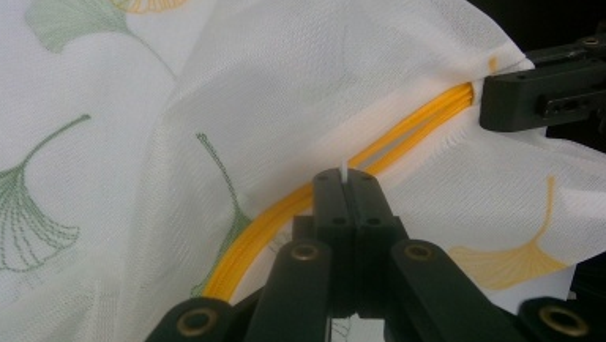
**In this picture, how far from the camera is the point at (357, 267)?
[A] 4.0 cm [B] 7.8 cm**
[B] 7.8 cm

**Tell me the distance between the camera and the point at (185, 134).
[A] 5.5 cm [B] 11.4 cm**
[B] 11.4 cm

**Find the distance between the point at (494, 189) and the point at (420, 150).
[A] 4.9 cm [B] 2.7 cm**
[B] 2.7 cm

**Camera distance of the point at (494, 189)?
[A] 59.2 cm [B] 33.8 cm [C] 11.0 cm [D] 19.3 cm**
[C] 11.0 cm

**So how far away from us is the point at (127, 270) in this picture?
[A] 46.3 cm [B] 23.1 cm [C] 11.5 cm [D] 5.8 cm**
[C] 11.5 cm

